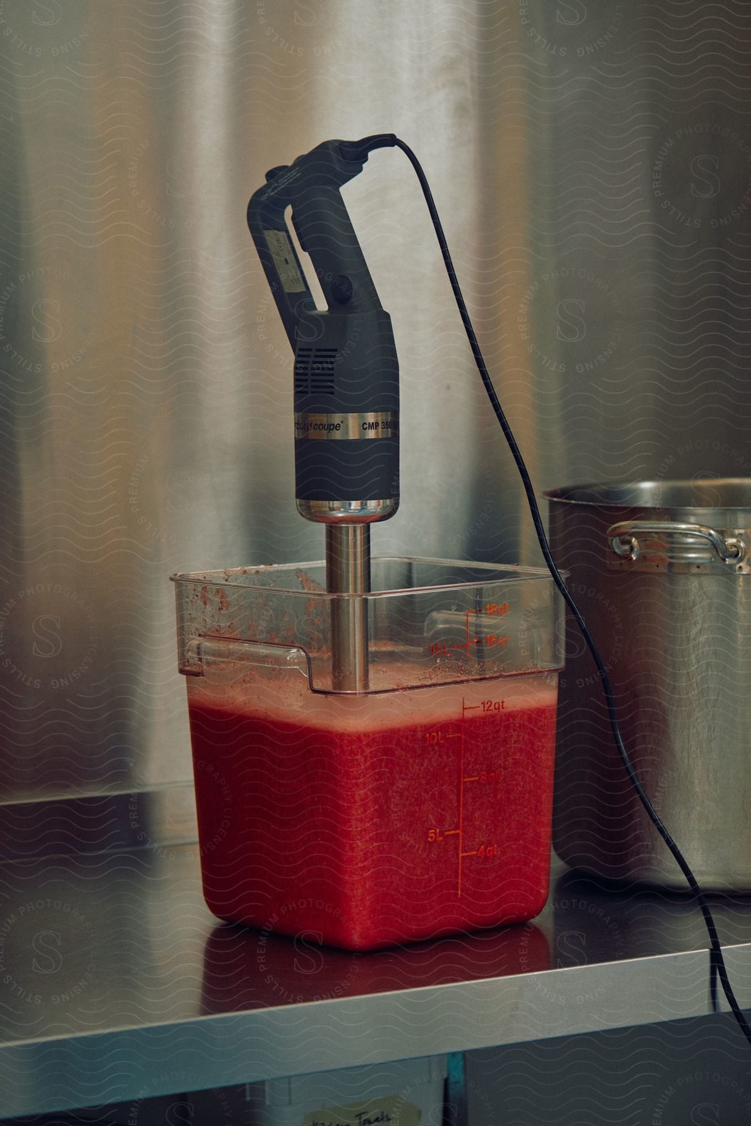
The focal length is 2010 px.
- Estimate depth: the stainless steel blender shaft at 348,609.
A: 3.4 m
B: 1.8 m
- B
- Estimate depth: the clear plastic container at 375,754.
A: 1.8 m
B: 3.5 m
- A
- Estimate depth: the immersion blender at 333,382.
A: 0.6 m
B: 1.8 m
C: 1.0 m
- B
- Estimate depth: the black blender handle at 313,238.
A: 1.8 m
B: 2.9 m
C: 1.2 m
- A
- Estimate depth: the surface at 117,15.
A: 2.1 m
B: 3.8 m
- A
